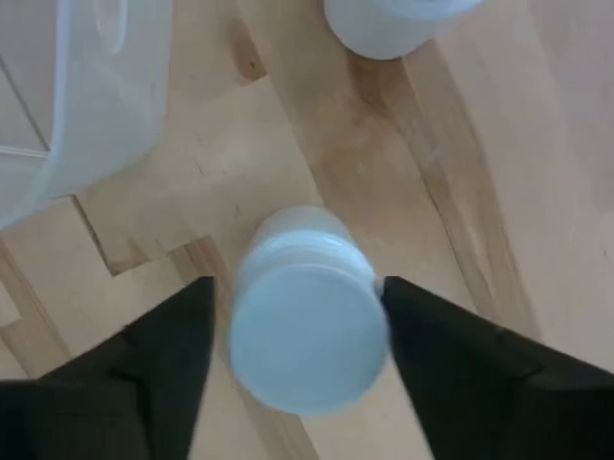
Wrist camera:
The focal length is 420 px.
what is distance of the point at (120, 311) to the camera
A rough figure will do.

It's roughly 0.17 metres from the lens.

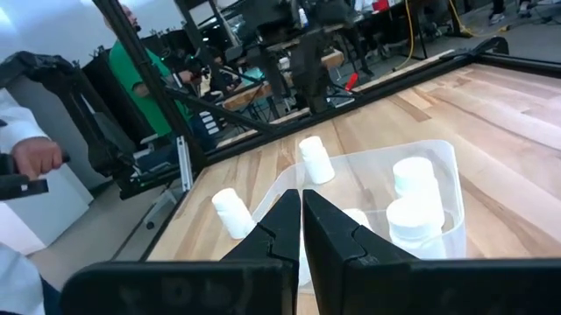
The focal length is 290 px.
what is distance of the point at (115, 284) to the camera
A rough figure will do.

It's roughly 0.03 metres from the lens.

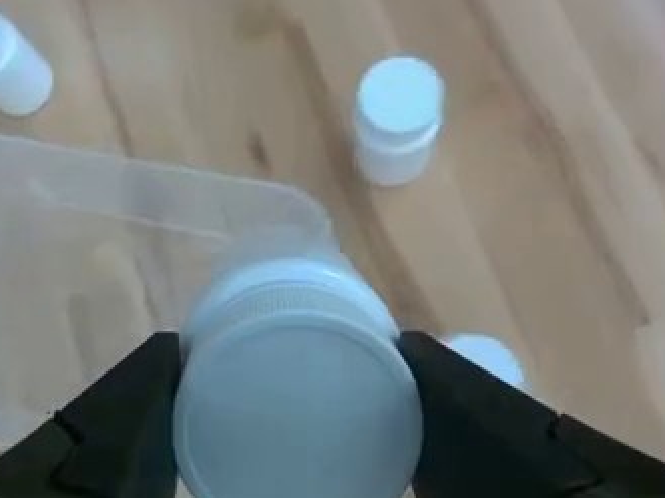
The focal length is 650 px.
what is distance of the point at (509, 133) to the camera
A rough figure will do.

It's roughly 0.37 metres from the lens.

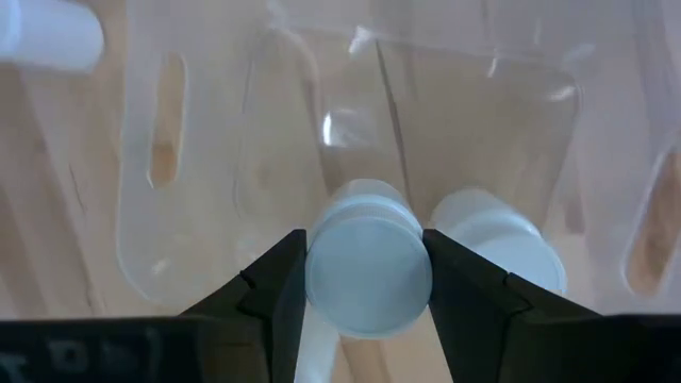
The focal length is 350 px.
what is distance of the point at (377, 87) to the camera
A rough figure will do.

It's roughly 0.19 metres from the lens.

